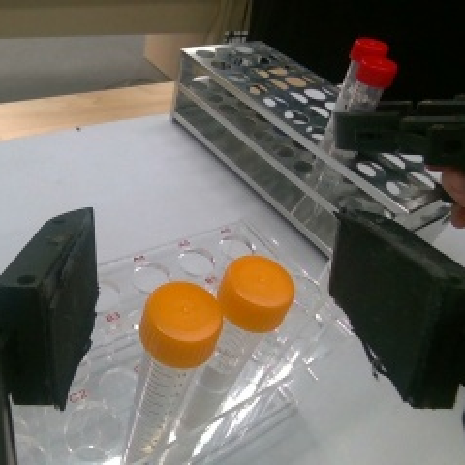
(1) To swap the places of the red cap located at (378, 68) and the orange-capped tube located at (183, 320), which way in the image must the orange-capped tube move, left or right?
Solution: right
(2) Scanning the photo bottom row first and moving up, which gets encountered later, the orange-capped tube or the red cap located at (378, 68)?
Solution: the red cap
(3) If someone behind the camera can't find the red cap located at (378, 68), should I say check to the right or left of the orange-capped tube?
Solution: right
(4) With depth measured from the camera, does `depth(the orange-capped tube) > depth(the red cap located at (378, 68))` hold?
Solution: no
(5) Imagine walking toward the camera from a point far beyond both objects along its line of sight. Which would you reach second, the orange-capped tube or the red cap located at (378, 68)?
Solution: the orange-capped tube
